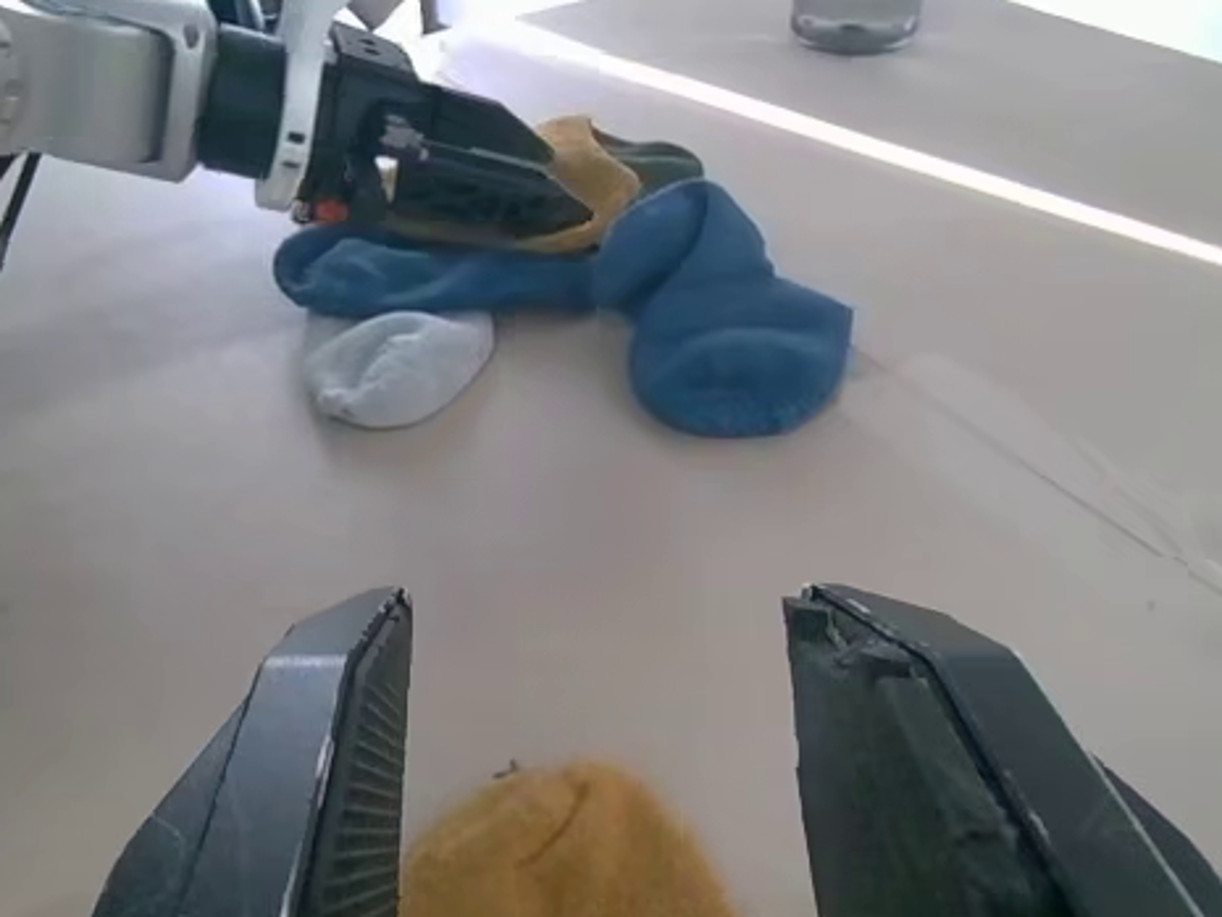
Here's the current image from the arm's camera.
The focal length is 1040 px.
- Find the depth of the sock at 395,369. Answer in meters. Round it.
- Roughly 0.39 m from the viewpoint.
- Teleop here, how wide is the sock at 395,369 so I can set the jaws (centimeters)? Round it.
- 7 cm wide.
